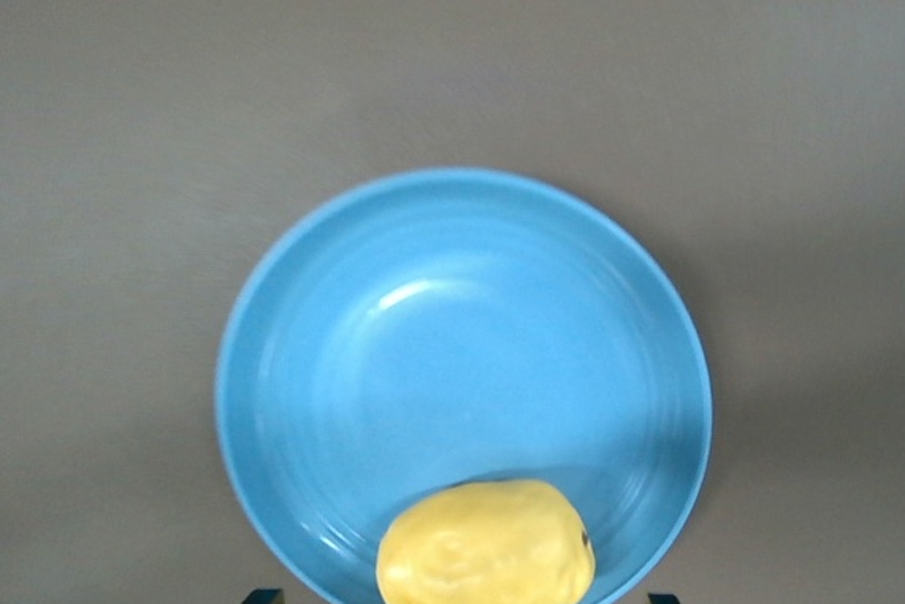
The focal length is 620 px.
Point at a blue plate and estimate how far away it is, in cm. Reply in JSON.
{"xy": [455, 325], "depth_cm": 25.9}
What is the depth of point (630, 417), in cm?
26.1
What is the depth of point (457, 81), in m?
0.24
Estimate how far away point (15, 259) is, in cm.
26.9
